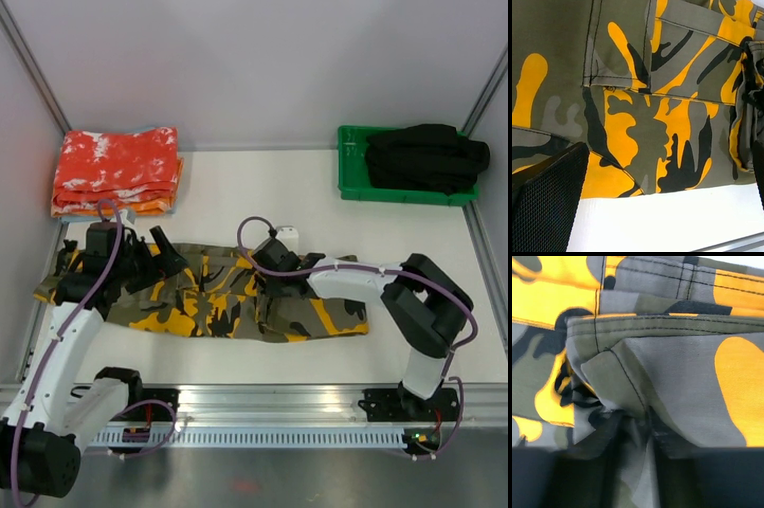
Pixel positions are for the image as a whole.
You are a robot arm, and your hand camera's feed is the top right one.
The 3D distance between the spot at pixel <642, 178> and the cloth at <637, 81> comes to 0.10 metres.
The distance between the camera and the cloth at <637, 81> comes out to 0.26 metres.
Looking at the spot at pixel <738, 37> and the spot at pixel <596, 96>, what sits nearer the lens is the spot at pixel <596, 96>.
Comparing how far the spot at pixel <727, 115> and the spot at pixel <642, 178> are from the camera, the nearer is the spot at pixel <642, 178>.
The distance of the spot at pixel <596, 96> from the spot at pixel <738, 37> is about 0.19 metres.
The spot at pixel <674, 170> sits 0.31 metres from the camera.
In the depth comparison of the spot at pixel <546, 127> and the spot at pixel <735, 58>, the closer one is the spot at pixel <546, 127>.
